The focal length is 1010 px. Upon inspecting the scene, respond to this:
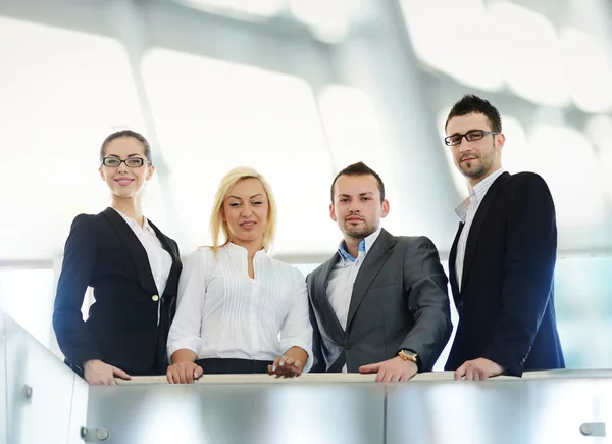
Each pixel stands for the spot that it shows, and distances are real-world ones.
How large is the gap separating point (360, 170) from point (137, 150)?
877 mm

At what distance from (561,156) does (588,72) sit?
0.73 meters

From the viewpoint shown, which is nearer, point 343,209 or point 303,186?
point 343,209

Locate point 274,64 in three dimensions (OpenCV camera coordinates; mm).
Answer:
(-261, -1318, 8477)

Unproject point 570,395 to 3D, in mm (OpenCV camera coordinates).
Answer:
(771, 505, 2941)

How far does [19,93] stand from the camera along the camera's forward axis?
845 centimetres

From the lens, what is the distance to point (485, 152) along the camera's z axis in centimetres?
371

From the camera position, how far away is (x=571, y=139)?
8492mm

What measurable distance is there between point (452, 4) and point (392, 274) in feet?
15.9

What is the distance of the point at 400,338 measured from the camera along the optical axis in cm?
353

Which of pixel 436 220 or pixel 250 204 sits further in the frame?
pixel 436 220

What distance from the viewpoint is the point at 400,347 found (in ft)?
10.8

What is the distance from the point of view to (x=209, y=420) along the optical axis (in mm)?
3078

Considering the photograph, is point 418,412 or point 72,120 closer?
point 418,412

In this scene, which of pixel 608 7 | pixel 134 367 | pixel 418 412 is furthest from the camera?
pixel 608 7

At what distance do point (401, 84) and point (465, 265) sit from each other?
5.04m

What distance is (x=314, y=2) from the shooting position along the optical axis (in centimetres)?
810

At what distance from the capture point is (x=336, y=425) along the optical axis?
3020 millimetres

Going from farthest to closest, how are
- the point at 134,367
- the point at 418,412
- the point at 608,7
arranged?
1. the point at 608,7
2. the point at 134,367
3. the point at 418,412

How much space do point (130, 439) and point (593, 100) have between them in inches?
249

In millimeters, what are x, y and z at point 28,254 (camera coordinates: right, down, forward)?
(-2596, 305, 9438)

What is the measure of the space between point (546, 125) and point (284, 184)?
2298 millimetres

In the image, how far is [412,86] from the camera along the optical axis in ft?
27.2
